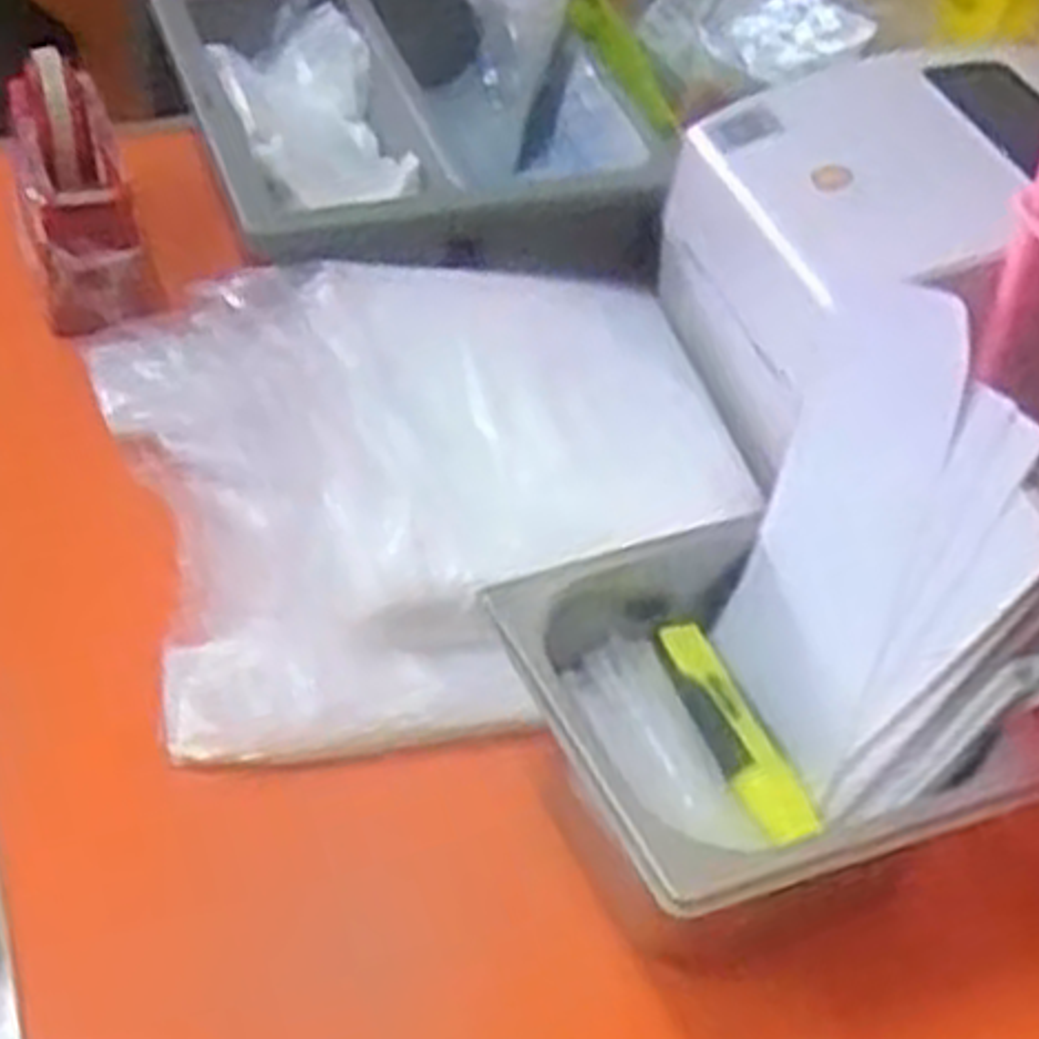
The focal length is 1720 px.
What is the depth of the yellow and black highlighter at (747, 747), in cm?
70.6
